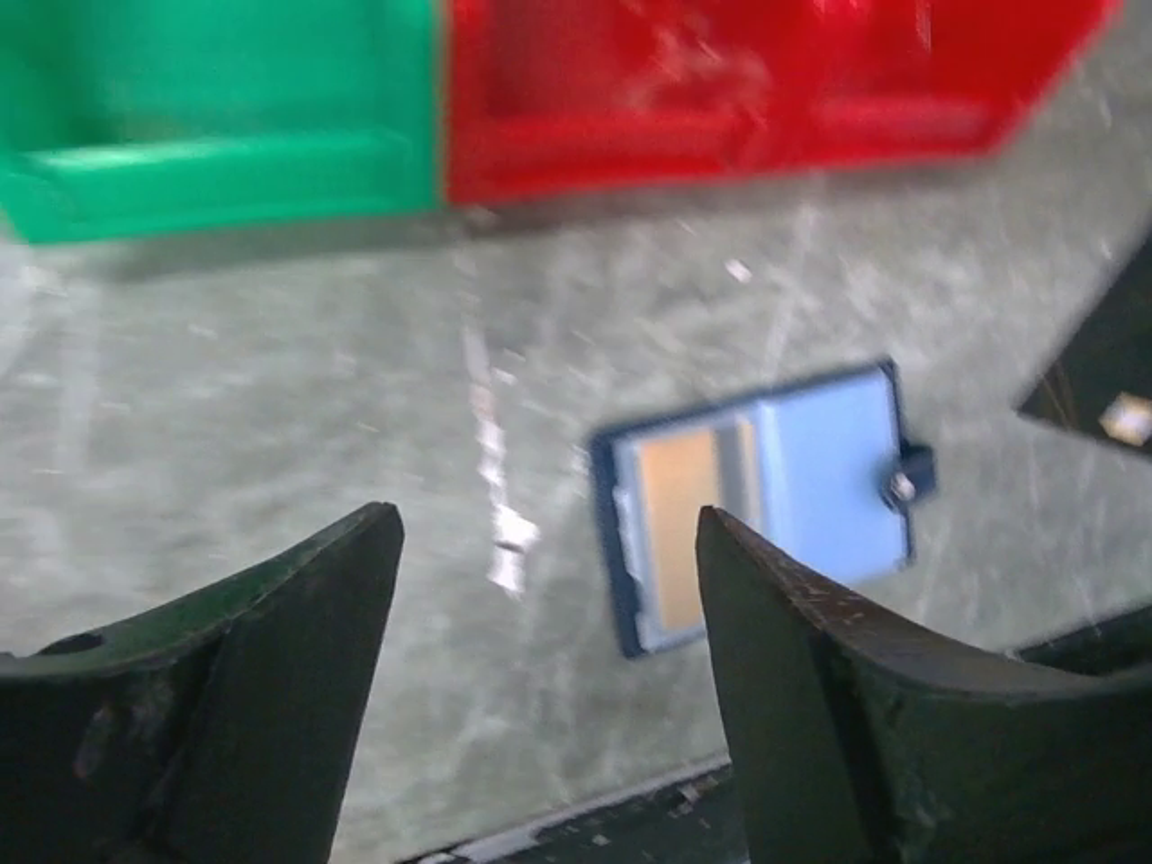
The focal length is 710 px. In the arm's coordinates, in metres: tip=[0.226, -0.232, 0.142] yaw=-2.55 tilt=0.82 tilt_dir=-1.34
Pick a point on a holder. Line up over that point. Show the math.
Holder: at (765, 504)
Spot straight below the gripper: (462, 446)
Gap right in the image ≈ 0.136 m
Gap up in the image ≈ -0.032 m
Image right, in the arm's axes = (cos(yaw), sin(yaw)) = (cos(-2.55), sin(-2.55)) = (-0.830, -0.558)
Image up, in the arm's axes = (-sin(yaw), cos(yaw)) = (0.558, -0.830)
Move = gap right × image right + gap up × image up = 0.136 × (-0.830, -0.558) + (-0.032) × (0.558, -0.830) = (-0.131, -0.049) m
New position = tip + move = (0.226, -0.232) + (-0.131, -0.049) = (0.095, -0.281) m
Length of the move = √((-0.131)² + (-0.049)²) = 0.140 m
Lined up already (within 0.02 m)? 0.140 ≥ 0.02, so no
